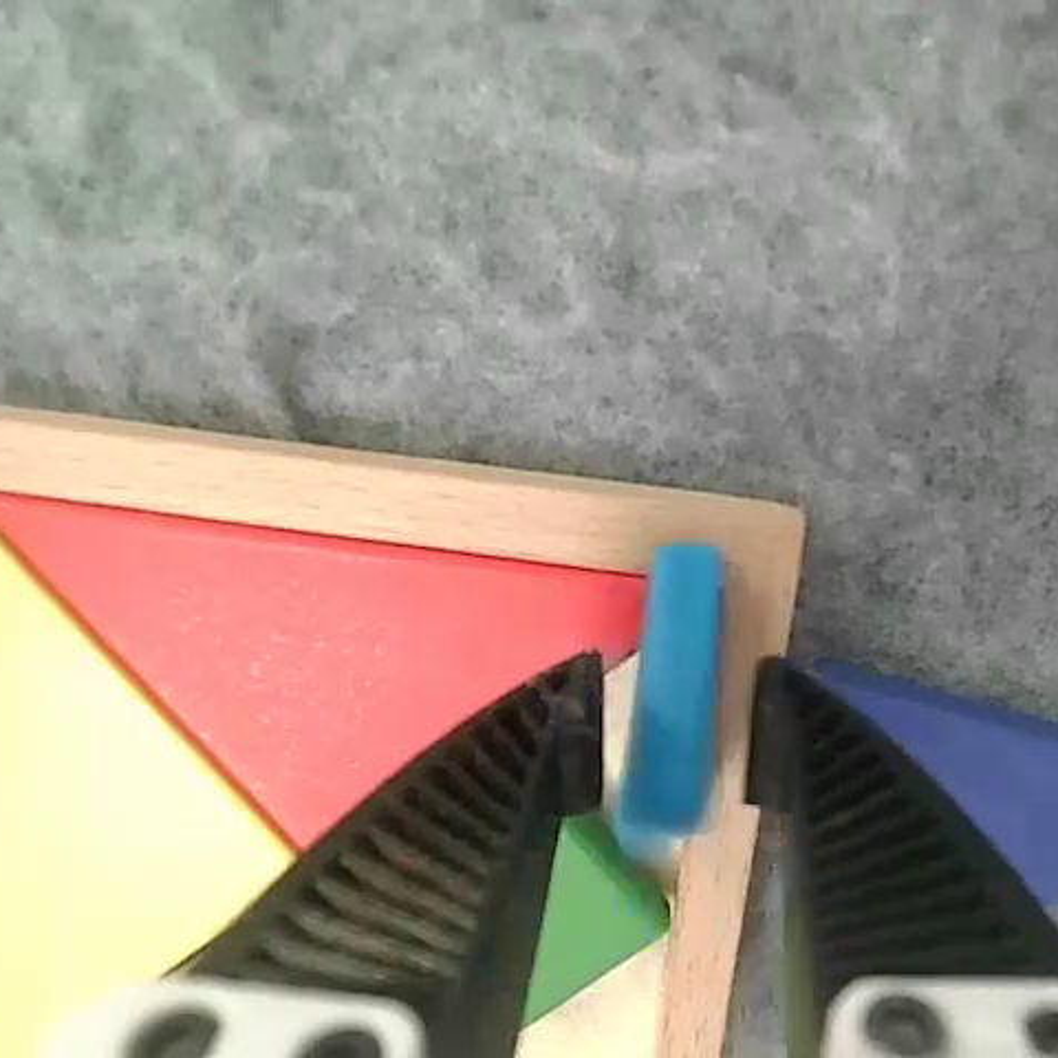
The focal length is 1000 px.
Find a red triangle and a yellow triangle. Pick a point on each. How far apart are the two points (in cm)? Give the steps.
Red triangle: pixel (311, 655), depth ~ 13.5 cm
Yellow triangle: pixel (115, 849), depth ~ 14.1 cm
Difference across the image ~ 4.1 cm
Depth difference = 14.1 - 13.5 = 0.6 cm
Distance = sqrt(difference across the image**2 + depth difference**2) = sqrt(4.1**2 + 0.6**2) = 4.1 cm
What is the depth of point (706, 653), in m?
0.122
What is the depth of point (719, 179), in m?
0.127
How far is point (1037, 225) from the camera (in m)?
0.127
